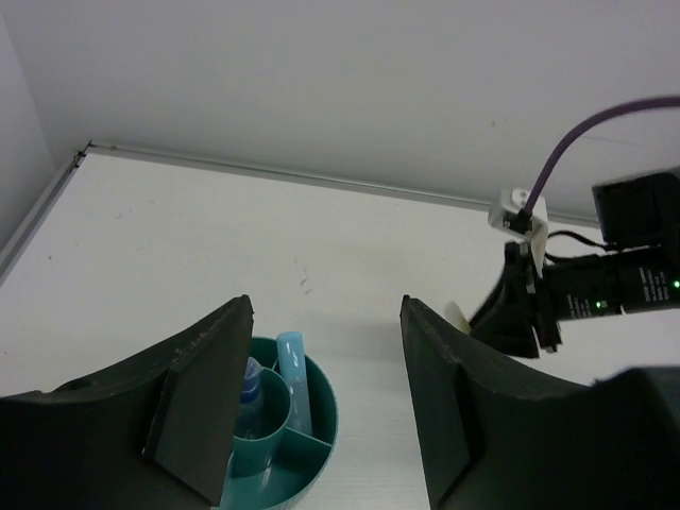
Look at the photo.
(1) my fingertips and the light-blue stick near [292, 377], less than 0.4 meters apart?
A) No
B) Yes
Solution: B
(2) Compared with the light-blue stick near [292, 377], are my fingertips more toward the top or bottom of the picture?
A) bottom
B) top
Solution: B
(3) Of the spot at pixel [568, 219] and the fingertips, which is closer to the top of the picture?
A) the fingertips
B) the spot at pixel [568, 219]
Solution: B
